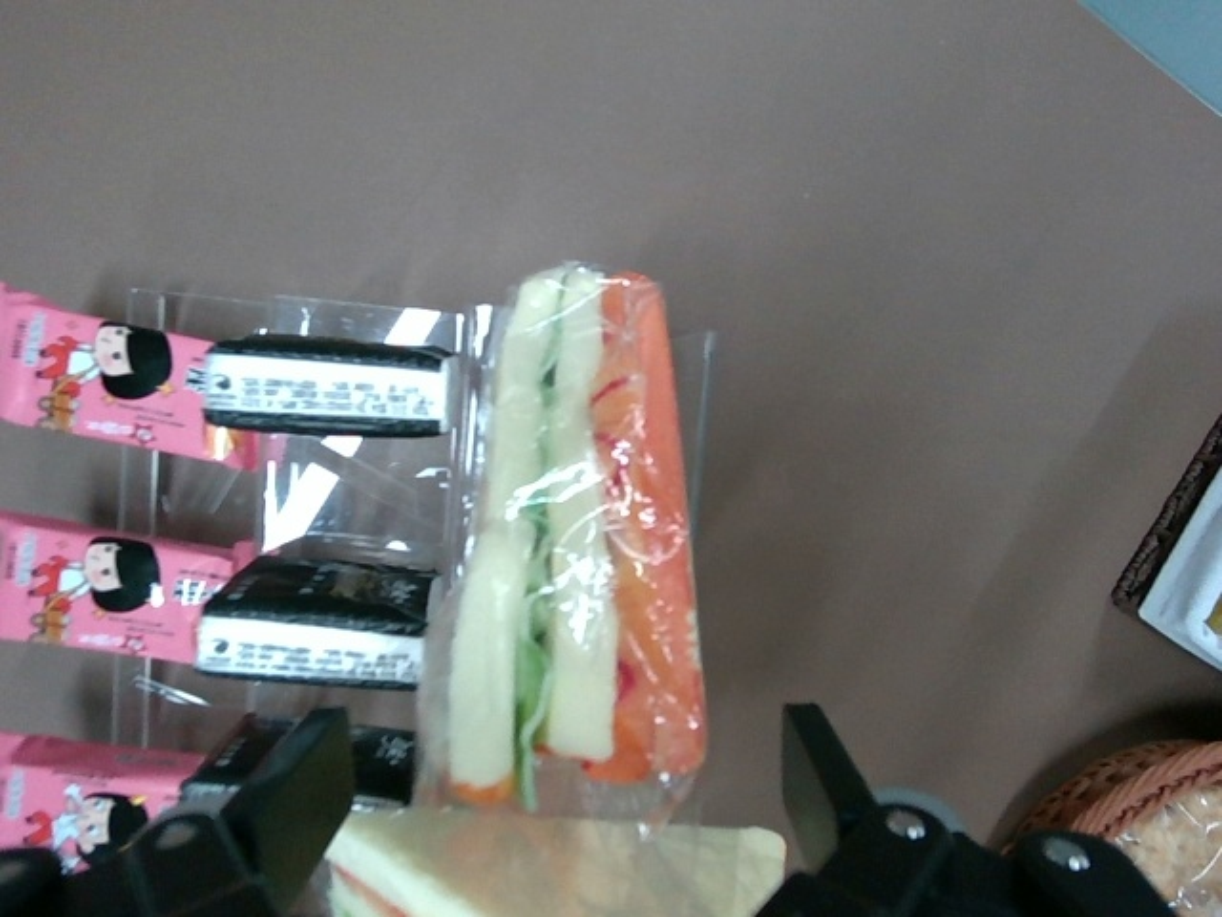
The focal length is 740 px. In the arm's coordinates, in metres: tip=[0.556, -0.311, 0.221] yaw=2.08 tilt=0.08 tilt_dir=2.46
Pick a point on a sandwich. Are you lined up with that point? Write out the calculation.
Sandwich: at (556, 864)
Where the gripper would land: (573, 712)
Gap right in the picture: about -0.007 m
Gap up in the picture: about -0.067 m
Picture right, in the arm's axes = (cos(yaw), sin(yaw)) = (cos(2.08), sin(2.08)) = (-0.487, 0.873)
Picture up, in the arm's axes = (-sin(yaw), cos(yaw)) = (-0.873, -0.487)
Move = gap right * picture right + gap up * picture up = -0.007 * (-0.487, 0.873) + (-0.067) * (-0.873, -0.487) = (0.062, 0.027) m
Goal = tip + move = (0.556, -0.311) + (0.062, 0.027) = (0.618, -0.284) m
Distance to move = sqrt(0.062^2 + 0.027^2) = 0.068 m
Lined up (within 0.02 m)? 0.068 >= 0.02, so no
